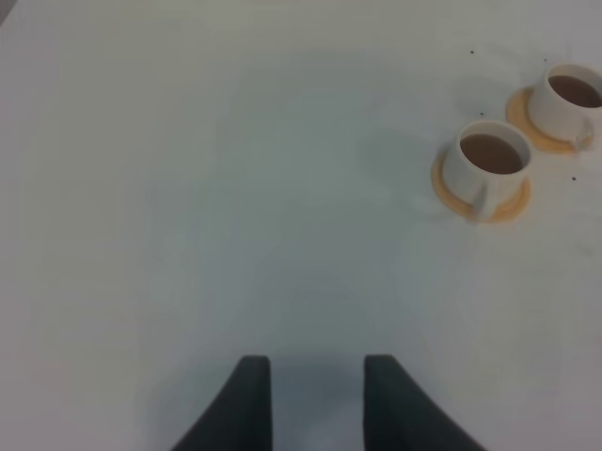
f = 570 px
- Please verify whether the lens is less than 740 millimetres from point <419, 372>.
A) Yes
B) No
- A
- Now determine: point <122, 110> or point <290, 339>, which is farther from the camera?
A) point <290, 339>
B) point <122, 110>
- B
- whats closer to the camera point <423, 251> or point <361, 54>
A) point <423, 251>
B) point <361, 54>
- A
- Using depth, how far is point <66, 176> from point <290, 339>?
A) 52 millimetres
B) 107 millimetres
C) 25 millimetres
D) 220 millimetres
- D
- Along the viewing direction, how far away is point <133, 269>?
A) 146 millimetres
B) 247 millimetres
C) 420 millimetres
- C
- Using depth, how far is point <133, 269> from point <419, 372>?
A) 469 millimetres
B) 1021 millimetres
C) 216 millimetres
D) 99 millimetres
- C
